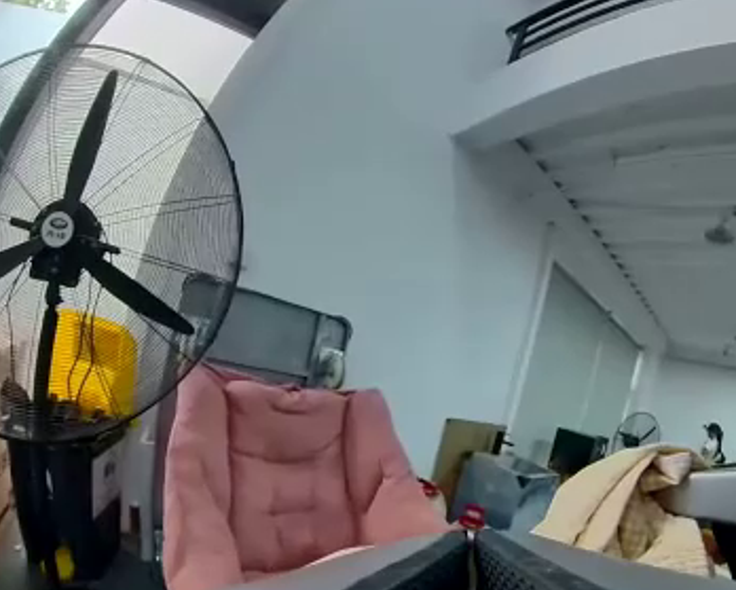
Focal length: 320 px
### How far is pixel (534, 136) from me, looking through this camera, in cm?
Approximately 203.6 centimetres.

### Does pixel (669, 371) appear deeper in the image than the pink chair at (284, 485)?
yes

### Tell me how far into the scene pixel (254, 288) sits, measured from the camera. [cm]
The depth is 149.3 centimetres.

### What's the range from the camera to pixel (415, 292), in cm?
Pixel (415, 292) sits about 188.9 centimetres away.

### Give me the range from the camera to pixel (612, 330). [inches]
Around 138.1 inches.

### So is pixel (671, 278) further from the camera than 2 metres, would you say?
yes

